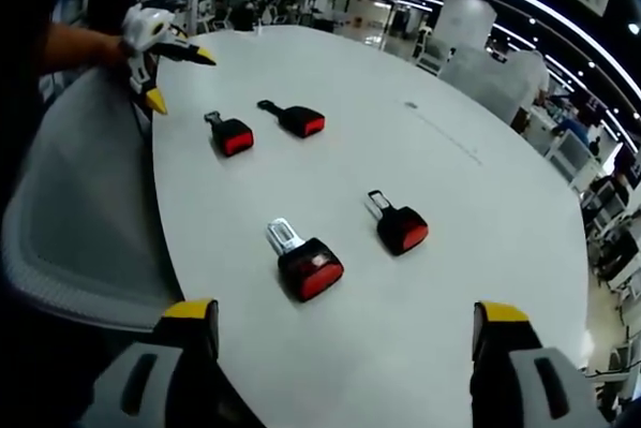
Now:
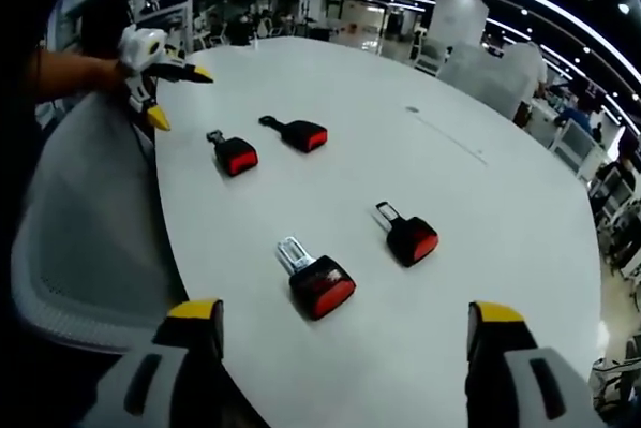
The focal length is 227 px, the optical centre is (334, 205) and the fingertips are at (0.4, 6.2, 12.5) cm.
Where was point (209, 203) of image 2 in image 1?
[203, 182]
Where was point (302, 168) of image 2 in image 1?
[298, 153]
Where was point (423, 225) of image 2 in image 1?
[414, 215]
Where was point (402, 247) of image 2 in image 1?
[391, 235]
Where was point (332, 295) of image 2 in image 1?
[320, 278]
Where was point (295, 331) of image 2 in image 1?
[282, 314]
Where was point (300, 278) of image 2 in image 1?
[289, 259]
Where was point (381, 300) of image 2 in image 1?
[369, 287]
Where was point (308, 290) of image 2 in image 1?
[295, 272]
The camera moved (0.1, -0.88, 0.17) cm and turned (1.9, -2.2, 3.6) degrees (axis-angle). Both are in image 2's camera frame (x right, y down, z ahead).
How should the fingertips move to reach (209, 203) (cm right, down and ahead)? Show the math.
In image 1: (203, 182)
Lens distortion: too large to triangulate
Estimated depth: about 26.6 cm
Right of the camera: about -16.4 cm
Down from the camera: about -0.3 cm
Offset = (right, down, depth) - fingertips = (-16.4, -0.3, 26.6) - (0.4, 6.2, 12.5) = (-16.8, -6.5, 14.1) cm
Between the fingers? no
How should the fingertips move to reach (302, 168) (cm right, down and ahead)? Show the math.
In image 1: (298, 153)
Lens distortion: small
Without the rotation = (298, 153) rotated by (-1.9, 2.2, -3.6) degrees = (304, 163)
Parallax in y = 163 - 168 = -5 px, too small to triangulate
Estimated depth: about 33.2 cm
Right of the camera = (x - centre x) * depth / focal length = (302 - 334) * 33.2 / 227 = -4.7 cm
Down from the camera = (y - centre y) * depth / focal length = (168 - 205) * 33.2 / 227 = -5.4 cm
Offset = (right, down, depth) - fingertips = (-4.7, -5.4, 33.2) - (0.4, 6.2, 12.5) = (-5.1, -11.6, 20.7) cm
Between the fingers? no
